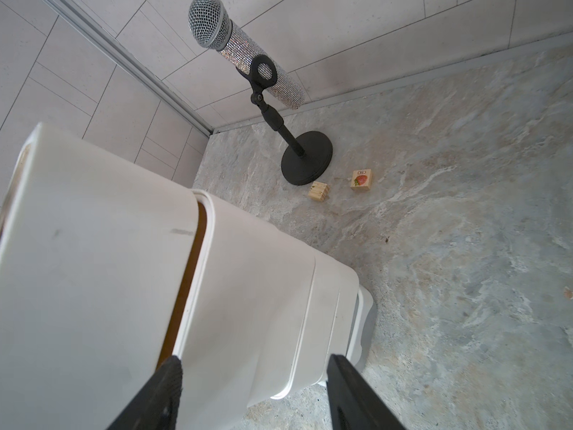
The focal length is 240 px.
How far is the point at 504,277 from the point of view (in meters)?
0.314

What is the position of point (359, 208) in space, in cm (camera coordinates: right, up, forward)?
(12.2, 0.9, 43.7)

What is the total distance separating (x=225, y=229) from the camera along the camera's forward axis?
0.118 meters

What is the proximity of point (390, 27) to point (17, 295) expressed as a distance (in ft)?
1.704

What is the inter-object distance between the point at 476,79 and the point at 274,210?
38.3 centimetres

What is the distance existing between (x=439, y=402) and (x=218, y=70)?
2.322 feet

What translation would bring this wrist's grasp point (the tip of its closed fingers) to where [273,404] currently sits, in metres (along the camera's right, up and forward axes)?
(-0.012, -0.239, 0.296)

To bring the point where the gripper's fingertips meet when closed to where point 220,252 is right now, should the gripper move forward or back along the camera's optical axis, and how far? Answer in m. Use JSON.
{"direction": "forward", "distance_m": 0.024}

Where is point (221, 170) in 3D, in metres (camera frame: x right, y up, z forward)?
(-0.199, 0.121, 0.704)

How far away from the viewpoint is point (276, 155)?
1.951 feet

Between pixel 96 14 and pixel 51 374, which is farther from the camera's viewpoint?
pixel 96 14

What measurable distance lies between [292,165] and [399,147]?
201 mm

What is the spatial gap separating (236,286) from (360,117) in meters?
0.465

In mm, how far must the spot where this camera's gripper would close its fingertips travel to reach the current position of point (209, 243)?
53

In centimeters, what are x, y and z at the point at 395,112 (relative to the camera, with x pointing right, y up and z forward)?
(19.0, 16.9, 47.1)

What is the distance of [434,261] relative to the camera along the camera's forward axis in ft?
1.161

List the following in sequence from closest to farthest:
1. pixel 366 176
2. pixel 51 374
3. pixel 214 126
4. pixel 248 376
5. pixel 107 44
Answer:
pixel 51 374, pixel 248 376, pixel 366 176, pixel 107 44, pixel 214 126

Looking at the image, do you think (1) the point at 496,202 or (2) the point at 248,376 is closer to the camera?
(2) the point at 248,376

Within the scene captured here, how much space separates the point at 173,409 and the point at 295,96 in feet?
1.503

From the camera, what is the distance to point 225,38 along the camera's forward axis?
31.4 centimetres

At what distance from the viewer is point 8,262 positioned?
0.058m

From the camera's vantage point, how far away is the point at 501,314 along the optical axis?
0.996ft

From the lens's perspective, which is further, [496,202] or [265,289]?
[496,202]

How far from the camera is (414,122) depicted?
44.4 cm

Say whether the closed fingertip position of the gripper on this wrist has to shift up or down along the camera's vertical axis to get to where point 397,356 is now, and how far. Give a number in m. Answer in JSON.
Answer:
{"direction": "down", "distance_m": 0.121}

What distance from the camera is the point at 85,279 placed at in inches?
2.88

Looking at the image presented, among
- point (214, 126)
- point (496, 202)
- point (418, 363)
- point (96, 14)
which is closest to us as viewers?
point (418, 363)
